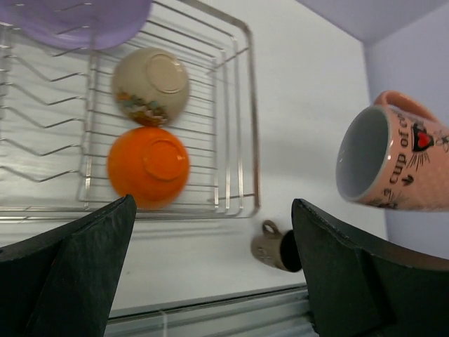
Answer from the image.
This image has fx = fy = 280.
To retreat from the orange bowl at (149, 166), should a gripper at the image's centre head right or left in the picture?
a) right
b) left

a) right

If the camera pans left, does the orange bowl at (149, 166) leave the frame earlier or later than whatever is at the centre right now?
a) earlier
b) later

b) later

